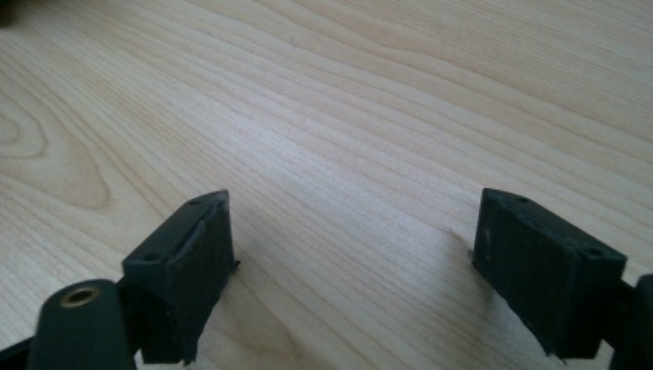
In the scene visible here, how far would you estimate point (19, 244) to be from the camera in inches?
4.23

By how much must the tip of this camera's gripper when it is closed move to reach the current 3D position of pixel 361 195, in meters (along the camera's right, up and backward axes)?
(0.003, 0.003, -0.005)

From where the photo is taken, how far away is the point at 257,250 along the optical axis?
10.7cm

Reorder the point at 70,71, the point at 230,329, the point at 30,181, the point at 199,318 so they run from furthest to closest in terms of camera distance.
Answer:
the point at 70,71 → the point at 30,181 → the point at 230,329 → the point at 199,318

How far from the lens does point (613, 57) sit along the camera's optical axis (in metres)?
0.152

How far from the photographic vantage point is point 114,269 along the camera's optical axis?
10.4 centimetres

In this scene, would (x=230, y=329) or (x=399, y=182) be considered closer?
(x=230, y=329)

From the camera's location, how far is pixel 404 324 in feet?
0.317

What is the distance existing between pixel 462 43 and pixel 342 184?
0.096m

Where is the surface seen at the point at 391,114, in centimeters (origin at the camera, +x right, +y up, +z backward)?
(2.7, 2.8, -13.5)

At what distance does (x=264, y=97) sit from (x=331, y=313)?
0.291 ft

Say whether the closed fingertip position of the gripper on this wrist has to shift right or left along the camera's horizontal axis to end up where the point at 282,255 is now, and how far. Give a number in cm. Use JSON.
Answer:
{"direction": "left", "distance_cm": 2.3}

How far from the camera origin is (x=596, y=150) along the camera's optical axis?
5.00 inches

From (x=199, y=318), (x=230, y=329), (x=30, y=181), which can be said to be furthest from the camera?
(x=30, y=181)

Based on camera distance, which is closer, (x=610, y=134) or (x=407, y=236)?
(x=407, y=236)

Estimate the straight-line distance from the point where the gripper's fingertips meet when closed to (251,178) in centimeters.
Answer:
3.7

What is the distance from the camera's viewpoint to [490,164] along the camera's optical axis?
0.124 meters

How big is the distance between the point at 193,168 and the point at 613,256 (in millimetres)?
119

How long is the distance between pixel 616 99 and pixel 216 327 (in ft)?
0.583

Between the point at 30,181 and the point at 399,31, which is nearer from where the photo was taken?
the point at 30,181

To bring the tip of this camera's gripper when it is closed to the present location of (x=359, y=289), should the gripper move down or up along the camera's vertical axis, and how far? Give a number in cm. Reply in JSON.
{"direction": "down", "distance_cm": 2.5}

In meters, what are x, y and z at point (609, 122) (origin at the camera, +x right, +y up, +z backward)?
(0.114, 0.025, -0.134)

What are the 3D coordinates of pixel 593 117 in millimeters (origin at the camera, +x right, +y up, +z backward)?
(109, 27, -135)

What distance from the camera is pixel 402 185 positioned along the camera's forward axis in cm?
11.9

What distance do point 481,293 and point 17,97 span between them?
19.2 centimetres

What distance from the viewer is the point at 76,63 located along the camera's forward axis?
5.85 inches

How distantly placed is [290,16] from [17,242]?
14.4cm
